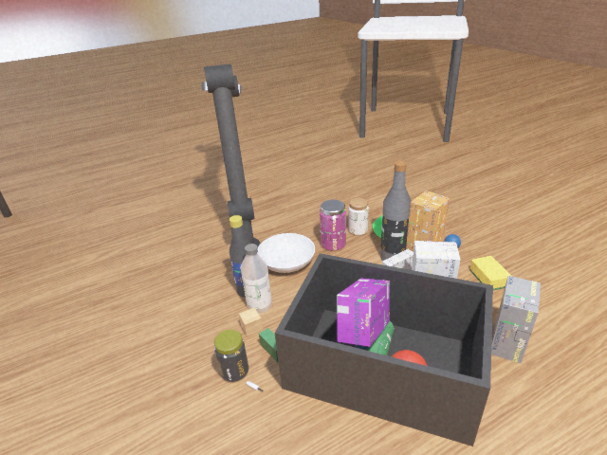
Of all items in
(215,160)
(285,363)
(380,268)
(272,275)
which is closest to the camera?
(285,363)

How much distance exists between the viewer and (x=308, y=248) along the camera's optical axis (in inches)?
49.91

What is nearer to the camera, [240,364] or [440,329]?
[240,364]

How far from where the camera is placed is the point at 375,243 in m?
1.31

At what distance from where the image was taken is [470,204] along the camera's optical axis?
1.47m

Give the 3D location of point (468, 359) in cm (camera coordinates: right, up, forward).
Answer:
(35.9, -28.9, 93.3)

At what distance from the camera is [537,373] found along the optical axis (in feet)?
2.95

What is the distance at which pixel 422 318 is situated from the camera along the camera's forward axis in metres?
0.98

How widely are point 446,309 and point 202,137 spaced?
157.6 centimetres

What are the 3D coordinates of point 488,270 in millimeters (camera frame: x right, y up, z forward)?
(486, -113, 1119)

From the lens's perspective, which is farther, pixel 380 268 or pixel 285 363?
pixel 380 268

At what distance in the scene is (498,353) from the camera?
0.93m

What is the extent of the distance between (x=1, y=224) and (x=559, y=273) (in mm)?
1823

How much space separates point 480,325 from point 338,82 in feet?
7.47

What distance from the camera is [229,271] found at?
4.066ft

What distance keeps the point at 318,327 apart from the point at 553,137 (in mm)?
1518

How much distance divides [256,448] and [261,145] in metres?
1.46

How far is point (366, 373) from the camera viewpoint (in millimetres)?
774

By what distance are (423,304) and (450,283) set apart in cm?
9.0

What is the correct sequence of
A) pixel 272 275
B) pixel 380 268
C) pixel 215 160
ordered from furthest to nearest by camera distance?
pixel 215 160
pixel 272 275
pixel 380 268

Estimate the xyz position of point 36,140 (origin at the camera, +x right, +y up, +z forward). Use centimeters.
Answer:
(-139.5, 45.3, 223.2)

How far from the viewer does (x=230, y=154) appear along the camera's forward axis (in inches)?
44.83

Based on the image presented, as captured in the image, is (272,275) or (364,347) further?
(272,275)
